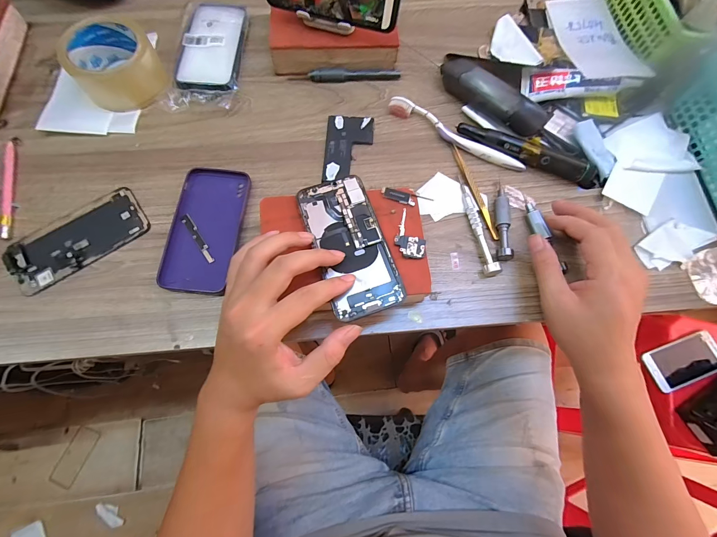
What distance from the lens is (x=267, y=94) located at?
0.419 m

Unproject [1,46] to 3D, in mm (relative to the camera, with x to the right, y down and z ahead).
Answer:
(-442, -275, 397)

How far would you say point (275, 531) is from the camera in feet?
1.264

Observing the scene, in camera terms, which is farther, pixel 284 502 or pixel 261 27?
pixel 261 27

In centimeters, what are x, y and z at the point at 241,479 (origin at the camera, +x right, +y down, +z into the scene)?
(-11.2, 20.3, 30.4)

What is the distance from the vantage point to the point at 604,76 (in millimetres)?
394

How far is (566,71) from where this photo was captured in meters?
0.400

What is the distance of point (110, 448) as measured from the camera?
92.2 cm

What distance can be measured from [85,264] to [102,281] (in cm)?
2.9

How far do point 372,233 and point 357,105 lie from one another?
0.203m

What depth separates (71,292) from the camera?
33.0cm

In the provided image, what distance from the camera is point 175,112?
39.9cm

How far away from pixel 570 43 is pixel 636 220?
0.253 metres

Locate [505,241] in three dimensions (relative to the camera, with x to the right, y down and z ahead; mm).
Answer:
(160, -29, 350)

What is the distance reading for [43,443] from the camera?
914mm

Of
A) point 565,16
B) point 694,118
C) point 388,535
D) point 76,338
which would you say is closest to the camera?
point 76,338

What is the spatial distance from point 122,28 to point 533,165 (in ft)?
1.706

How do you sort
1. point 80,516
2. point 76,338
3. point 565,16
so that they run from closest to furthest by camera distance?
1. point 76,338
2. point 565,16
3. point 80,516

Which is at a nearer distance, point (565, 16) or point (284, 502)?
point (284, 502)

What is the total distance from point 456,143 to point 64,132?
1.536 feet

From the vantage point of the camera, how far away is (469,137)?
391 millimetres

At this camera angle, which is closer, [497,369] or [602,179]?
[602,179]

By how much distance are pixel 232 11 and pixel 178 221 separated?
1.025ft
